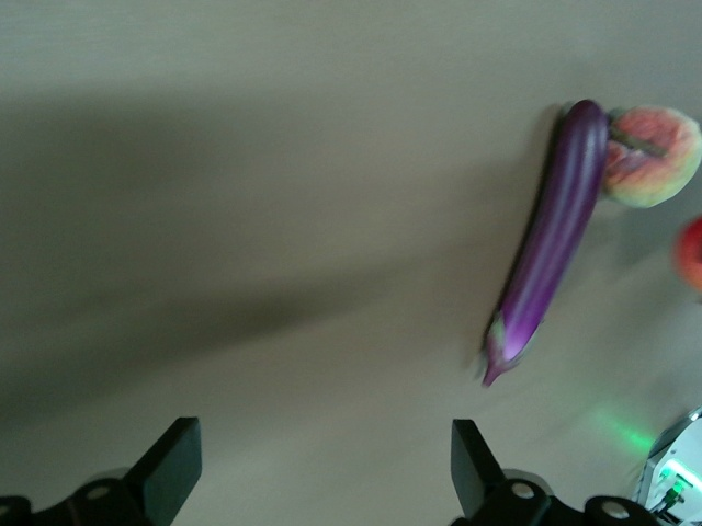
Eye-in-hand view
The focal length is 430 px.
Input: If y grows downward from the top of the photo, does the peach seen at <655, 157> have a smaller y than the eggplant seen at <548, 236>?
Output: yes
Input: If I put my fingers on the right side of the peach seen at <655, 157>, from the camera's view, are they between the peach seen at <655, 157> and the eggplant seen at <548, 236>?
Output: no
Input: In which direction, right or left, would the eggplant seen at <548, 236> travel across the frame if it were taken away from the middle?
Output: right
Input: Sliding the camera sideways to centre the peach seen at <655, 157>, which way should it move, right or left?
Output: right
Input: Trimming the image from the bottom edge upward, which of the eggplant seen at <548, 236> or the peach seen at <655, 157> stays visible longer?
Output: the peach
